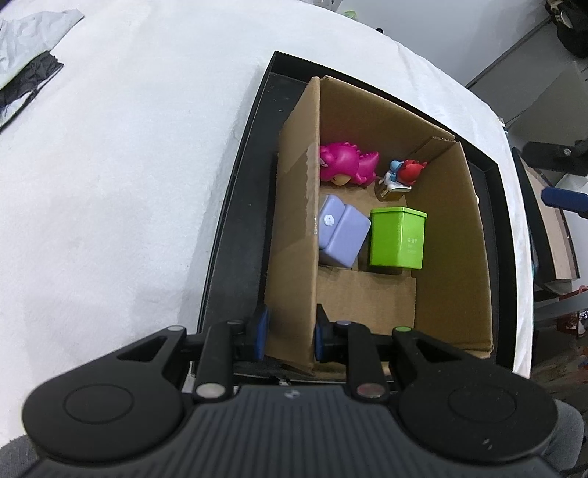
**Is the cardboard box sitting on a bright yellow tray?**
No, the tray is black.

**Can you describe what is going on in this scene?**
An open cardboard box stands in a black tray on a white cloth, with a few small colourful toys and containers inside it. The black gripper of a robot or hand-held device is at the bottom of the view, close to the near edge of the box.

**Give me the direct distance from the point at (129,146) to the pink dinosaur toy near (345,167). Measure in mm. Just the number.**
203

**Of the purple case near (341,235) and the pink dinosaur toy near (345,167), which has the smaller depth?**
purple case

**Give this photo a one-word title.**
Toybox

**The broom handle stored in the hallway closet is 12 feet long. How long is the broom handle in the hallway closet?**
The broom handle is 12 feet long.

